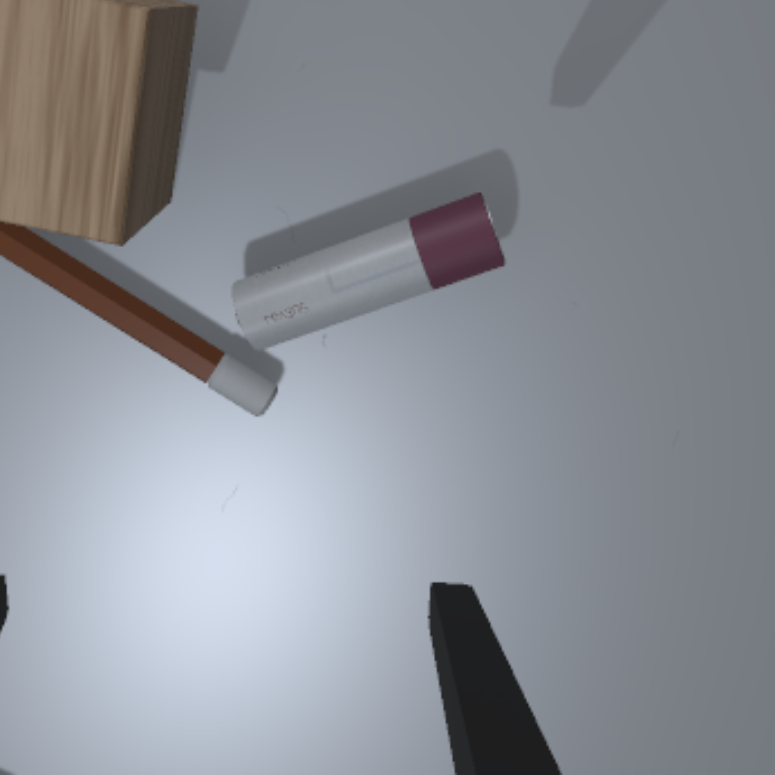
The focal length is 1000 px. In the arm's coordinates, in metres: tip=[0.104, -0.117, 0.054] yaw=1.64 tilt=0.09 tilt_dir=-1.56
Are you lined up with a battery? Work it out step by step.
Battery: pixel (368, 272)
Where the gripper would land: (286, 372)
Gap right in the picture ~ 0.016 m
Gap up in the picture ~ 0.026 m
Picture right, in the arm's axes = (cos(yaw), sin(yaw)) = (cos(1.64), sin(1.64)) = (-0.069, 0.998)
Picture up, in the arm's axes = (-sin(yaw), cos(yaw)) = (-0.998, -0.069)
Move = gap right * picture right + gap up * picture up = 0.016 * (-0.069, 0.998) + 0.026 * (-0.998, -0.069) = (-0.027, 0.014) m
Target = tip + move = (0.104, -0.117) + (-0.027, 0.014) = (0.077, -0.103) m
Distance to move = sqrt((-0.027)**2 + 0.014**2) = 0.030 m
Lined up (within 0.02 m)? 0.030 >= 0.02, so no
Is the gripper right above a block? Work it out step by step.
Block: pixel (43, 99)
Where the gripper would land: (286, 372)
Gap right in the picture ~ -0.034 m
Gap up in the picture ~ 0.057 m
Picture right, in the arm's axes = (cos(yaw), sin(yaw)) = (cos(1.64), sin(1.64)) = (-0.069, 0.998)
Picture up, in the arm's axes = (-sin(yaw), cos(yaw)) = (-0.998, -0.069)
Move = gap right * picture right + gap up * picture up = -0.034 * (-0.069, 0.998) + 0.057 * (-0.998, -0.069) = (-0.055, -0.038) m
Target = tip + move = (0.104, -0.117) + (-0.055, -0.038) = (0.049, -0.155) m
Distance to move = sqrt((-0.055)**2 + (-0.038)**2) = 0.067 m
Lined up (within 0.02 m)? 0.067 >= 0.02, so no
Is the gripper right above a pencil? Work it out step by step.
Pencil: pixel (5, 238)
Where the gripper would land: (286, 372)
Gap right in the picture ~ -0.054 m
Gap up in the picture ~ 0.028 m
Picture right, in the arm's axes = (cos(yaw), sin(yaw)) = (cos(1.64), sin(1.64)) = (-0.069, 0.998)
Picture up, in the arm's axes = (-sin(yaw), cos(yaw)) = (-0.998, -0.069)
Move = gap right * picture right + gap up * picture up = -0.054 * (-0.069, 0.998) + 0.028 * (-0.998, -0.069) = (-0.024, -0.056) m
Target = tip + move = (0.104, -0.117) + (-0.024, -0.056) = (0.080, -0.173) m
Distance to move = sqrt((-0.024)**2 + (-0.056)**2) = 0.061 m
Lined up (within 0.02 m)? 0.061 >= 0.02, so no
